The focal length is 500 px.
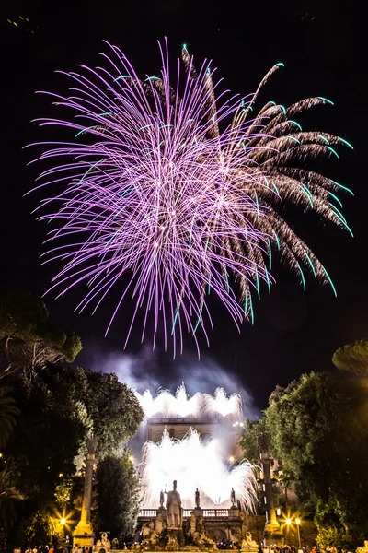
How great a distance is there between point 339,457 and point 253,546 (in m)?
7.97

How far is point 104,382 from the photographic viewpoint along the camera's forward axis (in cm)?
4366

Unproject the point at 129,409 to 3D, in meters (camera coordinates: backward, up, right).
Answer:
(-45.00, -11.87, -4.89)

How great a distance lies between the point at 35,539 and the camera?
31.2 metres

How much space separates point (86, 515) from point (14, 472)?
19.8 ft

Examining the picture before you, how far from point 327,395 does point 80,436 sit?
18031mm

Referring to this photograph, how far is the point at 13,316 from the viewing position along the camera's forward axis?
31297 millimetres

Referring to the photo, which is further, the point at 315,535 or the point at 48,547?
the point at 315,535

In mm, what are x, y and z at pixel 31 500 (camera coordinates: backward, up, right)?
(-31859, -14166, -9628)

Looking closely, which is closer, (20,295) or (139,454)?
(20,295)

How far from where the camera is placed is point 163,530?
34.9m

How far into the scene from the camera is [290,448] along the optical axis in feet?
126

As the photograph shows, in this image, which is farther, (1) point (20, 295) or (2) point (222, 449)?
(2) point (222, 449)

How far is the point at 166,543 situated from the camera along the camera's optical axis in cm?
3350

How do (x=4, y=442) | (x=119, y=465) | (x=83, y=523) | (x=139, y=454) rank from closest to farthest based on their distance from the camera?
(x=4, y=442) → (x=83, y=523) → (x=119, y=465) → (x=139, y=454)

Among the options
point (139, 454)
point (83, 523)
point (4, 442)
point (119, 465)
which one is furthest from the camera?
point (139, 454)

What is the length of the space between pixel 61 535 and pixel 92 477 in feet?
13.4

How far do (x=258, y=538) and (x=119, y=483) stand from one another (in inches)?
546

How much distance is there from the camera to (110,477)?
39.4 meters

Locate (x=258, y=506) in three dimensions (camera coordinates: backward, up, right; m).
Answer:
(-51.22, -23.33, 7.53)

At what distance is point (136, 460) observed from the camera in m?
72.8

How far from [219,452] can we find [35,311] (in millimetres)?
51102

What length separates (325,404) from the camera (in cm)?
3656
